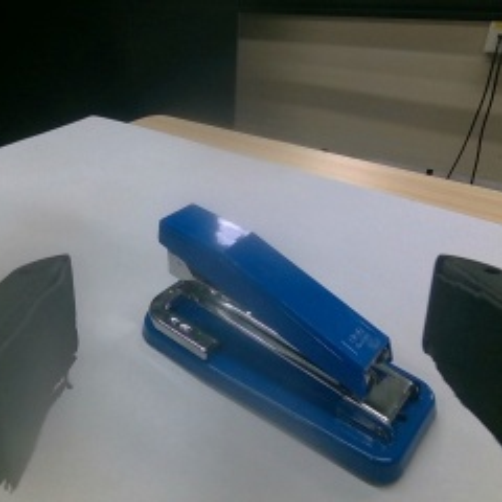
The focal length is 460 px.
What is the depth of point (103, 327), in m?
0.24
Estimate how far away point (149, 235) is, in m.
0.32
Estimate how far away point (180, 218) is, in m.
0.21
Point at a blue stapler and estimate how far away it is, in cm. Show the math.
Pixel: (247, 321)
Edges: (169, 268), (422, 436)
Size in pixels = sqrt((422 - 169)**2 + (436 - 268)**2) = 304 px
Real size ~ 12.9 cm
Depth = focal length * real size / size in pixels = 460 * 12.9 / 304 = 19.5 cm
